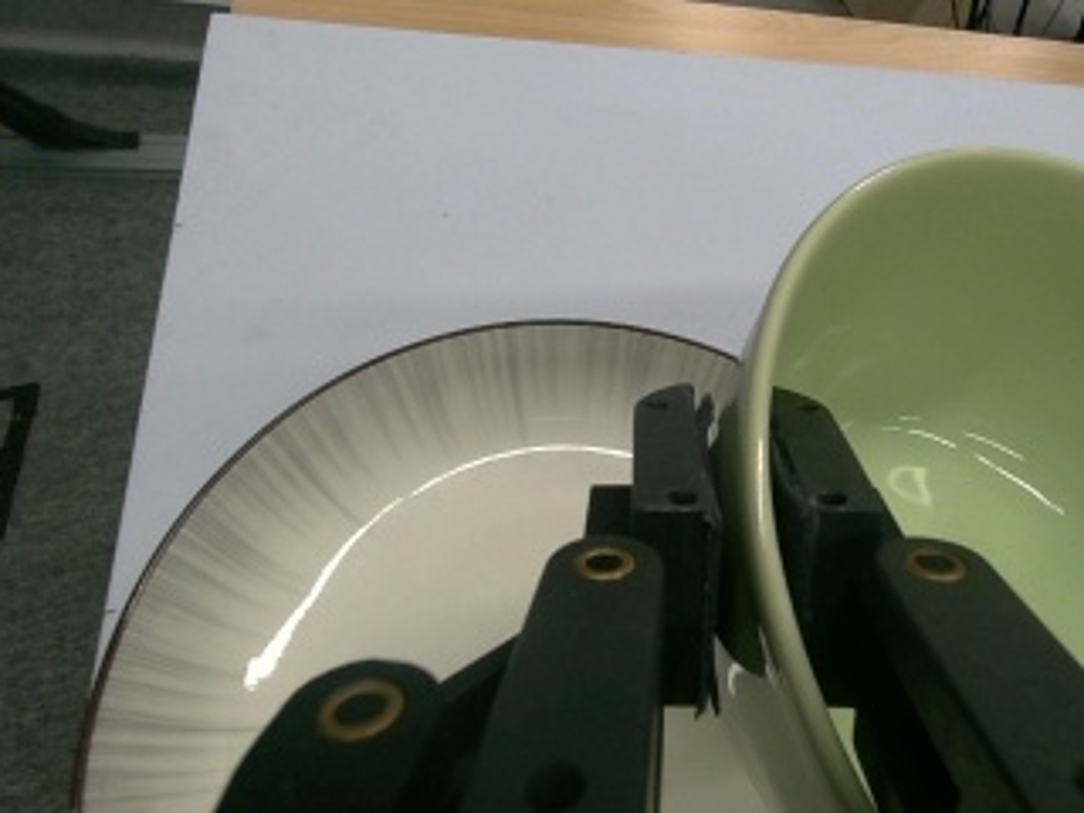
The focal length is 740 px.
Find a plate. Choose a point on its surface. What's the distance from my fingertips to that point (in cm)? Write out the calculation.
Where the fingertips would meet: pixel (713, 456), depth ≈ 11.4 cm
Plate: pixel (357, 547), depth ≈ 17.5 cm
Ahead = object depth - fingertip depth = 17.5 - 11.4 = 6.1 cm
Right of the fingertips ≈ -8.0 cm
Down from the fingertips ≈ 2.6 cm
Distance = √(ahead² + right² + down²) = √(6.1² + (-8.0)² + 2.6²) = 10.4 cm
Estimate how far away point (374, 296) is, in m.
0.229
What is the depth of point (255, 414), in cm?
19.7
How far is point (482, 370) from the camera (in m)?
0.192
